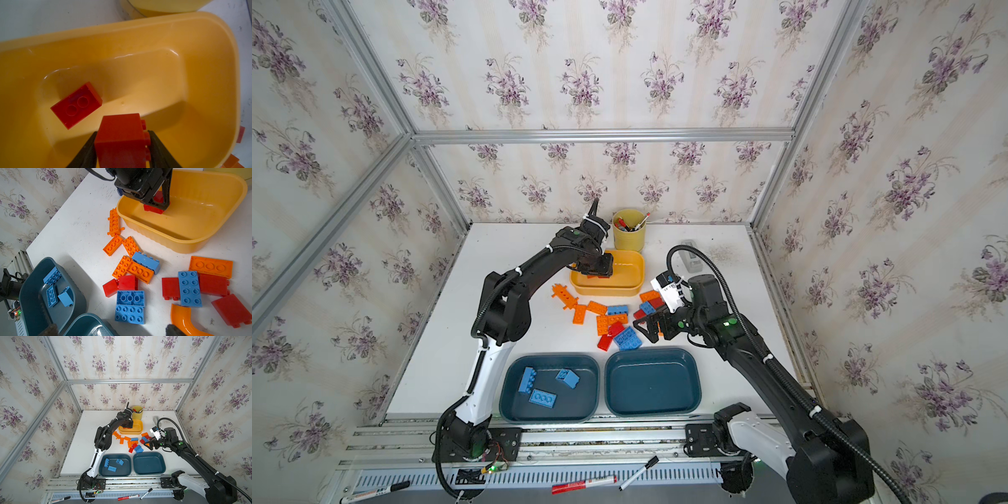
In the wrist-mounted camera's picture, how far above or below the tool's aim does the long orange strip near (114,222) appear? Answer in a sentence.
Moving 1.6 inches up aligns it.
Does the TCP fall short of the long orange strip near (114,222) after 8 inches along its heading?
Yep.
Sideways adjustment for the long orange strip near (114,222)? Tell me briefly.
From here, 0.6 inches to the right.
